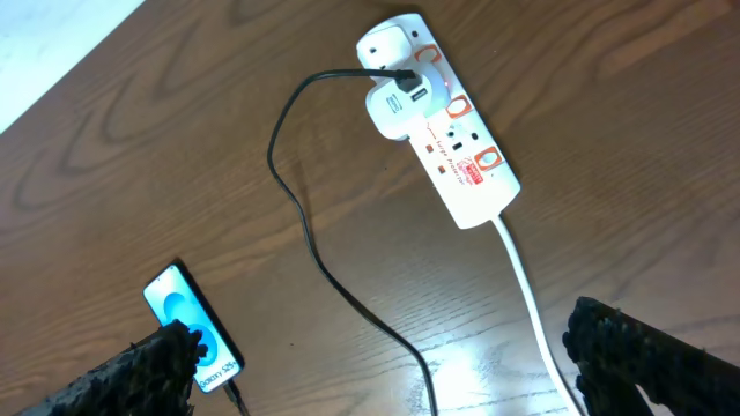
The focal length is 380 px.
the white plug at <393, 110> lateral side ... Right
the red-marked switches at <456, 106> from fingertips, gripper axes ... Right by 78mm; up by 13mm; forward by 271mm
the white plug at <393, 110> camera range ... 317mm
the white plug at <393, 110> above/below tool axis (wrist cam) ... Up by 13mm
